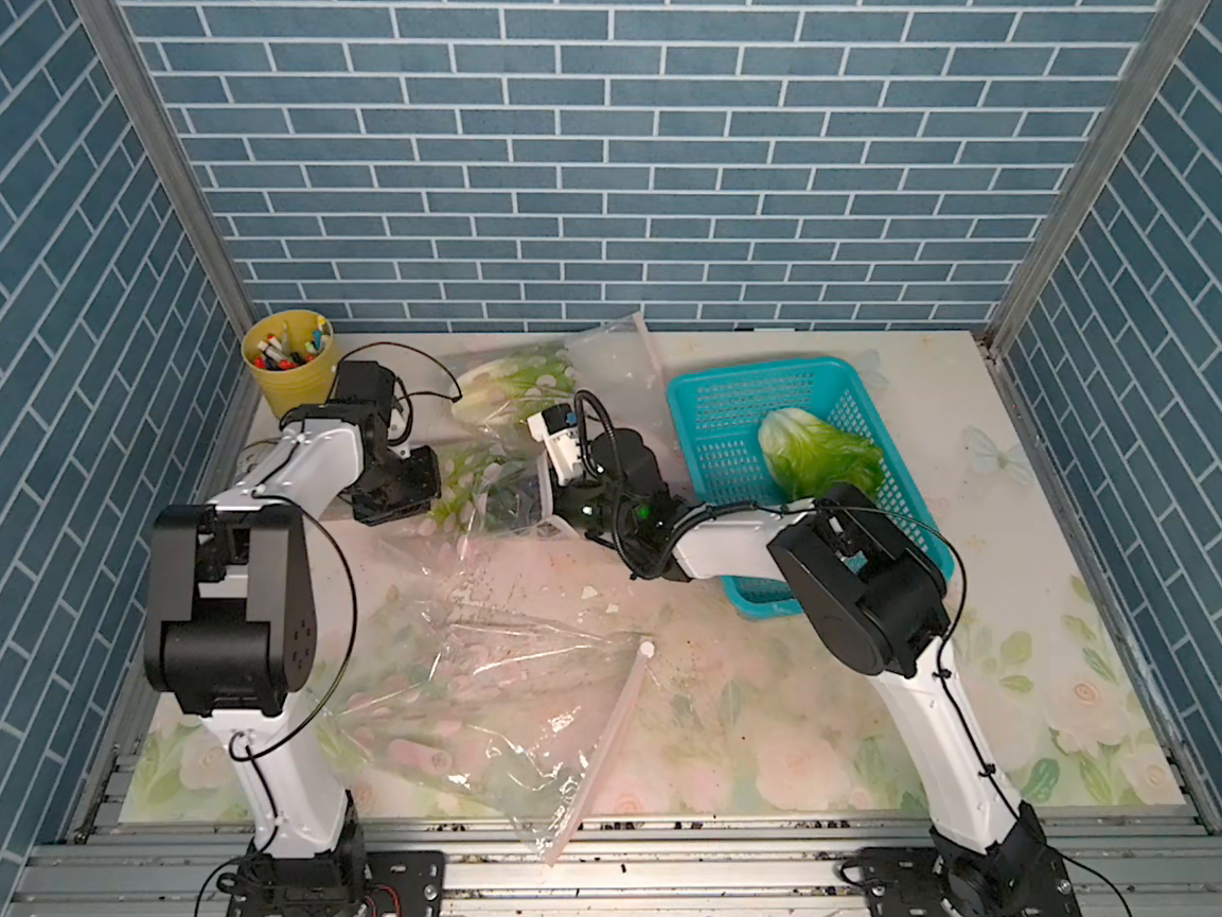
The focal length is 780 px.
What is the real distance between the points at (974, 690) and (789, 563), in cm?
45.7
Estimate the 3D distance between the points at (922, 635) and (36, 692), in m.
0.845
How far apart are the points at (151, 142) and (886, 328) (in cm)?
109.0
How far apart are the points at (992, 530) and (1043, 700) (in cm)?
21.9
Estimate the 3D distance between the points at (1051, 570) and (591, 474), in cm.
62.3
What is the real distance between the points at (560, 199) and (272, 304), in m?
0.499
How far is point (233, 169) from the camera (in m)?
1.037
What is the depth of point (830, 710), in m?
0.872
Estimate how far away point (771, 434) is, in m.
1.054
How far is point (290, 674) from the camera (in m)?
0.517
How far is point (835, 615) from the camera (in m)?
0.584
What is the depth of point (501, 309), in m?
1.237
